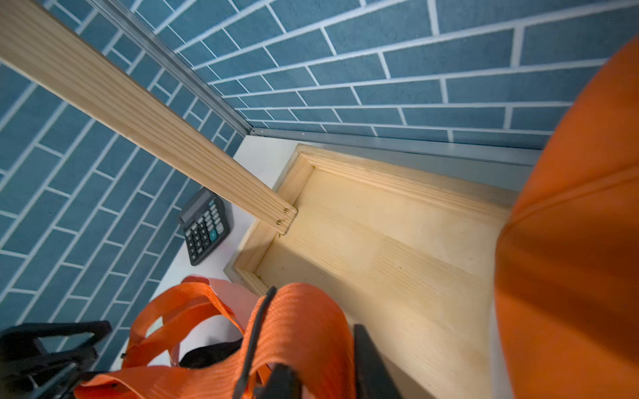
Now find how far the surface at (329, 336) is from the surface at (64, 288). 0.689 metres
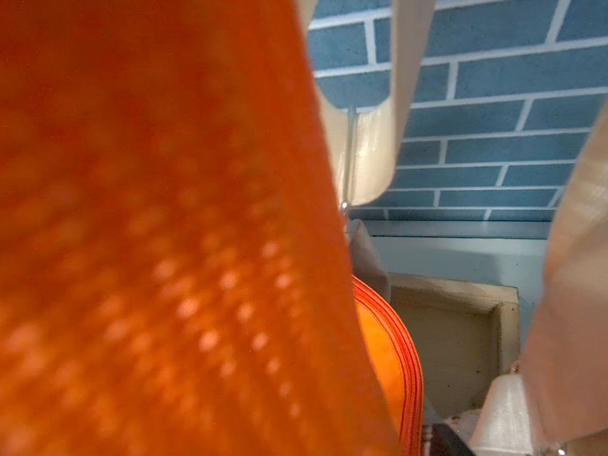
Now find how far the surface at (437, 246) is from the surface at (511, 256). 0.080 metres
